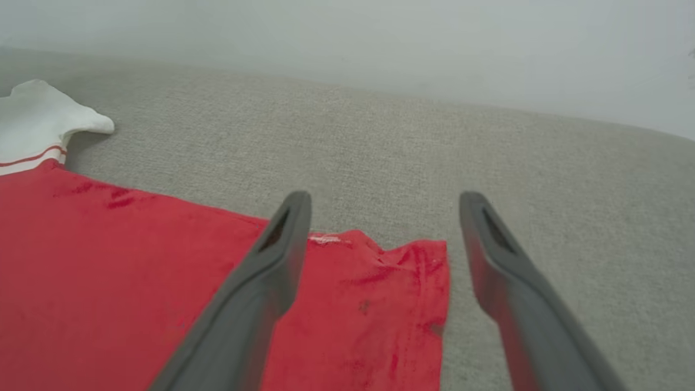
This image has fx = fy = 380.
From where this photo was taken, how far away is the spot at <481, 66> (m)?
0.510

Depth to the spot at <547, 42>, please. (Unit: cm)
46.2

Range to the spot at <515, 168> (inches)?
11.2

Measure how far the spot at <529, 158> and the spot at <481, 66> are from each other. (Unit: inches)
10.4

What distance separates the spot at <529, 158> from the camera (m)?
0.297

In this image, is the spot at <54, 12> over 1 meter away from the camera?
No.

